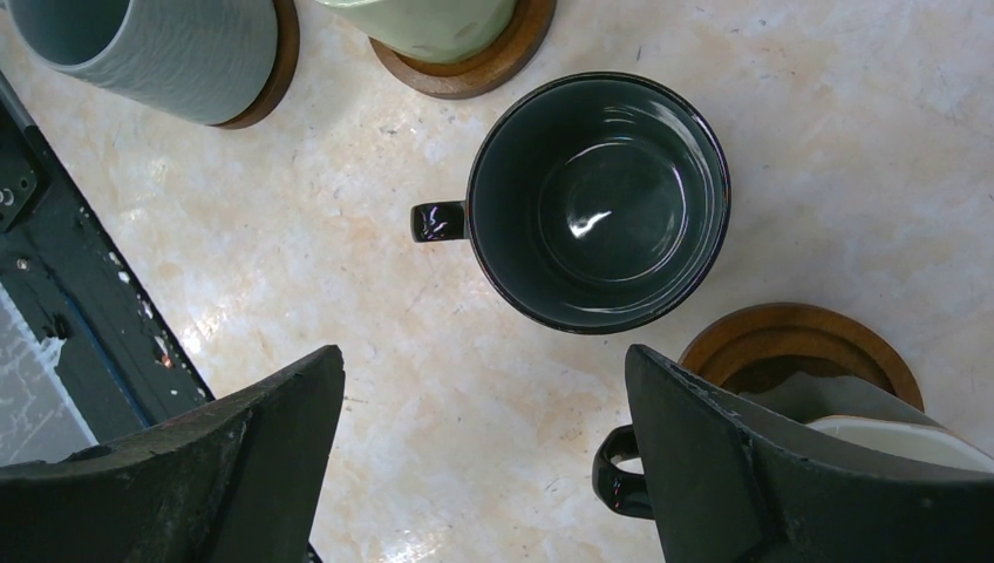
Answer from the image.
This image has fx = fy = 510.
To grasp the dark green cup at (591, 214), the gripper must open about 8.9 cm.
The actual distance between the dark green cup at (591, 214) and the coaster at (775, 340) is close to 10.6 cm.
